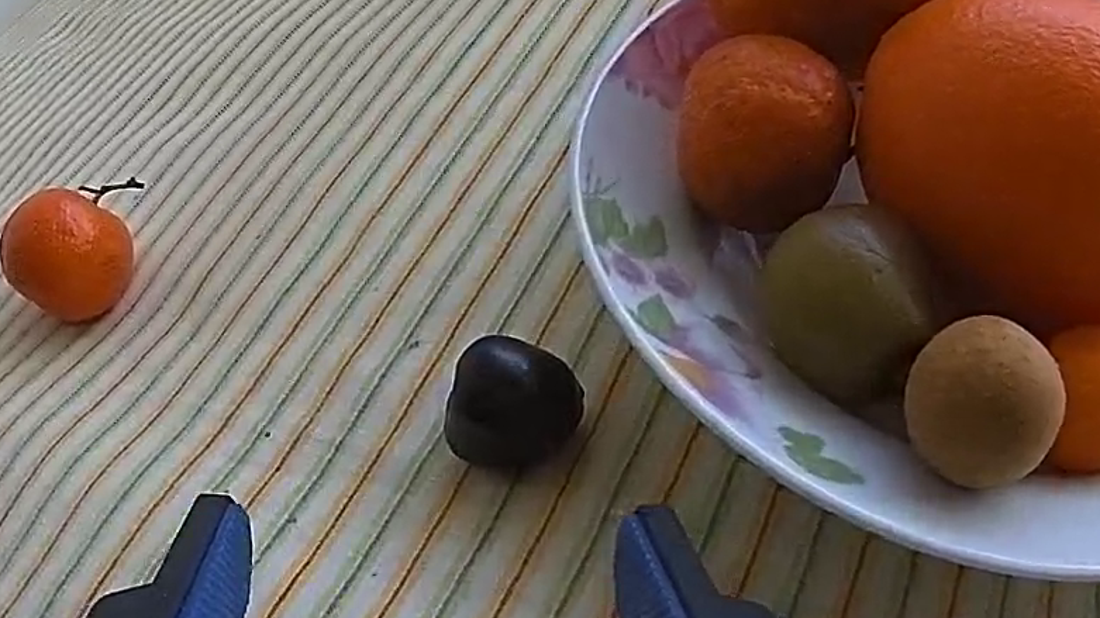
(1) If the camera were centred on the green kiwi at (850, 300) and should pan to centre the mandarin at (68, 254), which pan direction would be an error, left or right?
Solution: right
(2) Two claims: the small tangerine at (765, 131) is to the left of the brown kiwi at (983, 401), or the small tangerine at (765, 131) is to the right of the brown kiwi at (983, 401), from the camera's view. Which direction appears in the false claim: left or right?
Solution: right
(3) If a cloth were dragged sideways across the view toward the right, which would be the final one it met, the dark plum or the small tangerine at (765, 131)?
Solution: the small tangerine
(4) To decrease the gap between the dark plum and the mandarin at (68, 254) by moving only the dark plum, do I sweep it left or right in the image?
Solution: left
(5) To get the brown kiwi at (983, 401) more centred, should the arm rotate the camera a bit left?
Solution: no
(6) To drag a selection box from the center of the small tangerine at (765, 131) to the center of the green kiwi at (850, 300) in top-origin pixel coordinates, would the y displacement be negative or positive?
Solution: positive
